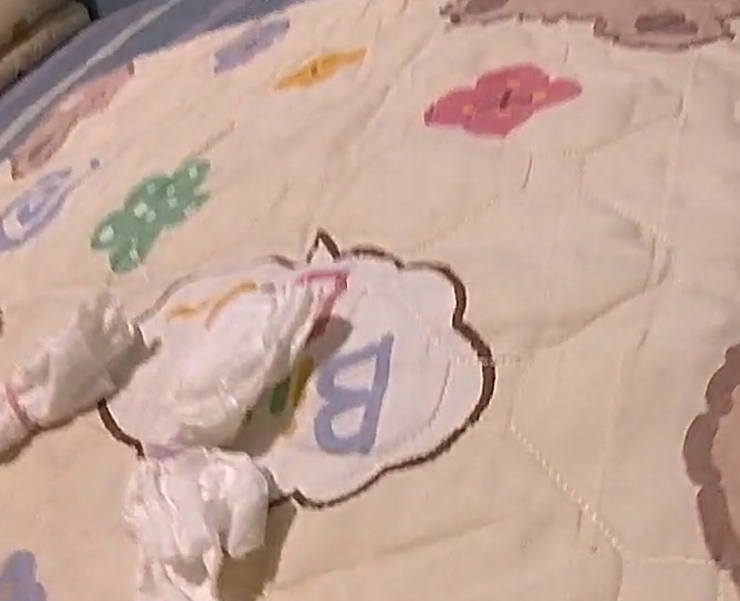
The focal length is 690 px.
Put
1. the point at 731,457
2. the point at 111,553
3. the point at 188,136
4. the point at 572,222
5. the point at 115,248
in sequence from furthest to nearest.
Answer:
the point at 188,136 → the point at 115,248 → the point at 572,222 → the point at 111,553 → the point at 731,457

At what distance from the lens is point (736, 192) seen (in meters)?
0.26

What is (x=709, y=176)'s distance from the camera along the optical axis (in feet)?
0.88

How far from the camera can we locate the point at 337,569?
0.20 metres

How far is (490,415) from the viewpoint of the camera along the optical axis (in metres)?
0.21

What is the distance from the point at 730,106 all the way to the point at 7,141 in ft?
3.65

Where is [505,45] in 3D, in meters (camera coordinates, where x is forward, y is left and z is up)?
(0.424, -0.081, 0.171)

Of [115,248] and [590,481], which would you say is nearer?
[590,481]

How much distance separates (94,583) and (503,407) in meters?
0.17

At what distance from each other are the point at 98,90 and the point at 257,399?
635mm

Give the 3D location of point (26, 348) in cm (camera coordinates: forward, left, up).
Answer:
(38.4, 21.2, -1.8)

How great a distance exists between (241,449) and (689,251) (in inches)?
7.15

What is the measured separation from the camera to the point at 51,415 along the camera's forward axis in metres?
0.30

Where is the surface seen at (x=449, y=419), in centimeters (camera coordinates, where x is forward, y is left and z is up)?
(22.0, -2.6, -3.9)

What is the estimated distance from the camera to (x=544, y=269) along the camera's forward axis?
25.6 centimetres

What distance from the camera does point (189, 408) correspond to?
245 mm

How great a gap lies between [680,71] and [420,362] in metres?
0.24

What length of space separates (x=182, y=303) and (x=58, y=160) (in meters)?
0.38

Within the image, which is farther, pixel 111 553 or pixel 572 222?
pixel 572 222

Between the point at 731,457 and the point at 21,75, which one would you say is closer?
the point at 731,457

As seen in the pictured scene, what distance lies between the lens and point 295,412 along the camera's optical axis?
24.8cm

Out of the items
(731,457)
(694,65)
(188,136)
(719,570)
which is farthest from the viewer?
(188,136)

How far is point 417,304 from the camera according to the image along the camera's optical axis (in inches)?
10.45
